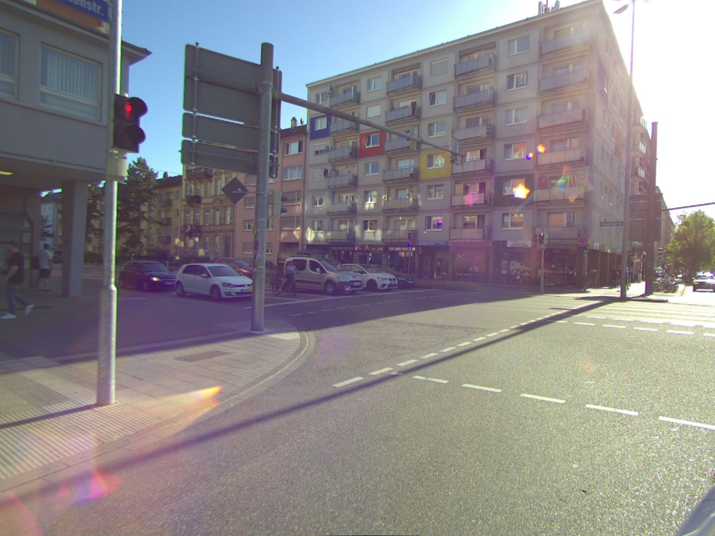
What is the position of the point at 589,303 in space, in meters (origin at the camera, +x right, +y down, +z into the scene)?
(8.86, 1.30, 16.67)

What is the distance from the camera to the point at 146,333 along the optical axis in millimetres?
9298

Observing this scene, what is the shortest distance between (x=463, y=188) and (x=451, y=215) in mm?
2467

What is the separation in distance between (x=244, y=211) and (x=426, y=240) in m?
27.7

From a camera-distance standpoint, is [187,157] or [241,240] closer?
[187,157]

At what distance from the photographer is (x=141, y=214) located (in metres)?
65.9

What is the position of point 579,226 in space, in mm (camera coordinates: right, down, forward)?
(16320, -2937, 31976)

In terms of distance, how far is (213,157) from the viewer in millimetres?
9842

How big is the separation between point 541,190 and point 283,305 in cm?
2577

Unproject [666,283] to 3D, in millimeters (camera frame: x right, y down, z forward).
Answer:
(23745, 1135, 33326)

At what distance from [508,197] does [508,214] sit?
1.39m

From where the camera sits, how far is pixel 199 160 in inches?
381

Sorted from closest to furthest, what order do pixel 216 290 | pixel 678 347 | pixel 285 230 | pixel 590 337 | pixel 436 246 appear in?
pixel 678 347
pixel 590 337
pixel 216 290
pixel 436 246
pixel 285 230

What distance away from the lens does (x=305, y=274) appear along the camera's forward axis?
2159 centimetres

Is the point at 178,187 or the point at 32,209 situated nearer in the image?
the point at 32,209

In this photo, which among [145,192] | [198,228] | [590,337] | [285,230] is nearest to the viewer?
[590,337]

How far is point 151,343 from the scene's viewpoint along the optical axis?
27.0ft

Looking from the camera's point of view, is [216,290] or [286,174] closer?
[216,290]

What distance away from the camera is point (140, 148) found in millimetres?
4826

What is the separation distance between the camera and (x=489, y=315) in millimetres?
12767

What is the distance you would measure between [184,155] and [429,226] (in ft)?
110

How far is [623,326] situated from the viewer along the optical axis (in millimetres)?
10428

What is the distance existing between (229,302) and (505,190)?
2713 centimetres
